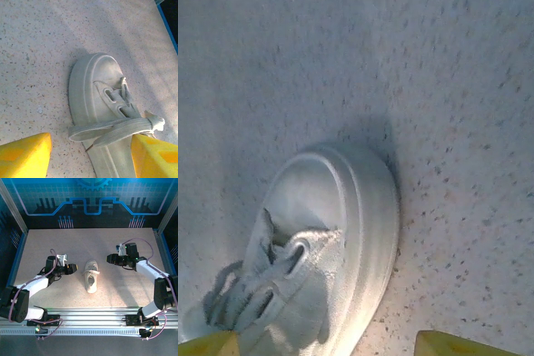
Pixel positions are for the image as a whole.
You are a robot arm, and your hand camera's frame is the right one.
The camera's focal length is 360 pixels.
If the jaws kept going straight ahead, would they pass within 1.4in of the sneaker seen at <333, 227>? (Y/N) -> Y
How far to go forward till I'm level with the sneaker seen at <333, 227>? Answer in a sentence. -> For the fingertips to be even with the sneaker seen at <333, 227>, the arm must advance 0.099m.
